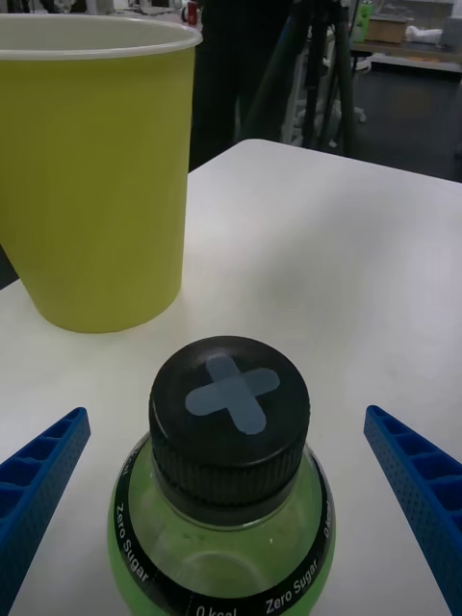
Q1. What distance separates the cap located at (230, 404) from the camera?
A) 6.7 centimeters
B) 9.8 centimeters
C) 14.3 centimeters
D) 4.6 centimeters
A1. A) 6.7 centimeters

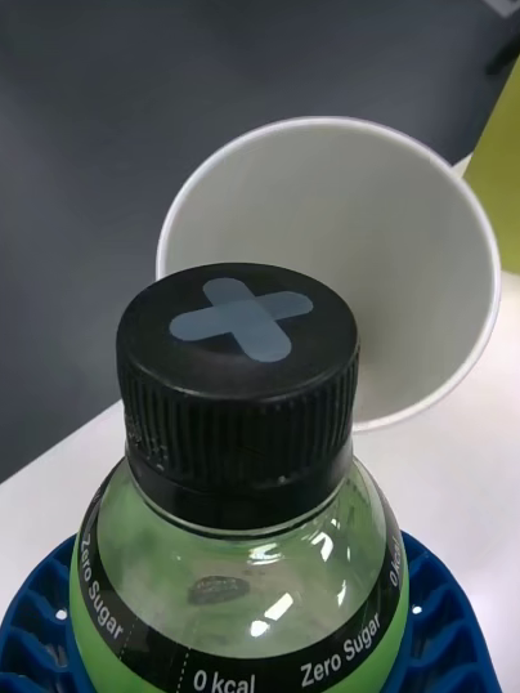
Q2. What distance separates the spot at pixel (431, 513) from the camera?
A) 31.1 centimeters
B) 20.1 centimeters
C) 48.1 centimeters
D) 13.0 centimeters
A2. C) 48.1 centimeters

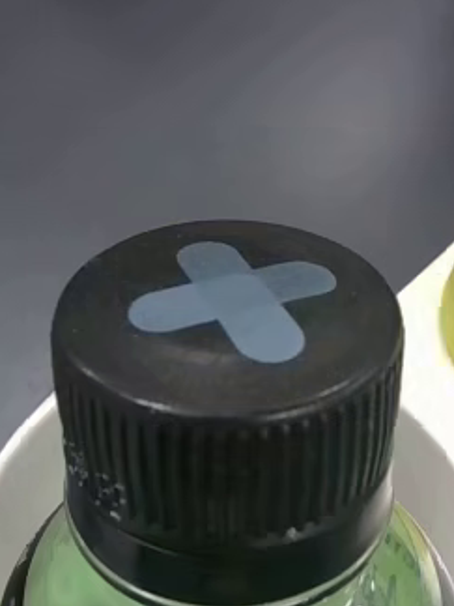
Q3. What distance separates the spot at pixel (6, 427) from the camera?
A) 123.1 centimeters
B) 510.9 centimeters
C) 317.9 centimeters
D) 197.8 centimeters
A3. A) 123.1 centimeters

